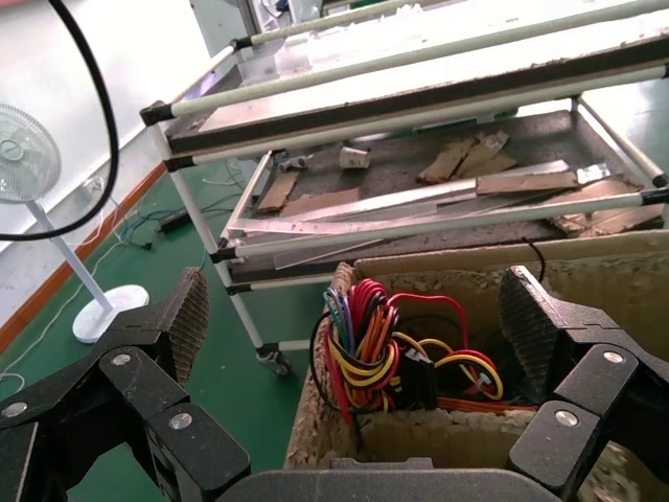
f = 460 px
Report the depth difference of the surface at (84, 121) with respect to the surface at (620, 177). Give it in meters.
Around 1.31 m deeper.
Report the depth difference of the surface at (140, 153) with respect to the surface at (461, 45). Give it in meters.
Around 2.29 m deeper.
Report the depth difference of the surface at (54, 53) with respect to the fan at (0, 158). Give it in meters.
Around 0.86 m deeper.
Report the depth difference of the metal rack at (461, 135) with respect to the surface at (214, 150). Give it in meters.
Around 0.61 m deeper.
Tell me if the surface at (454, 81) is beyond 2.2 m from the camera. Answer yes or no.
no
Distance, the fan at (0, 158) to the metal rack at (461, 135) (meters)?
Roughly 1.57 m.
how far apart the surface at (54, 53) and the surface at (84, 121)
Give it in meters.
That's roughly 0.36 m.
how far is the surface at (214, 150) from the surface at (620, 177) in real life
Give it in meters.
About 1.03 m apart.
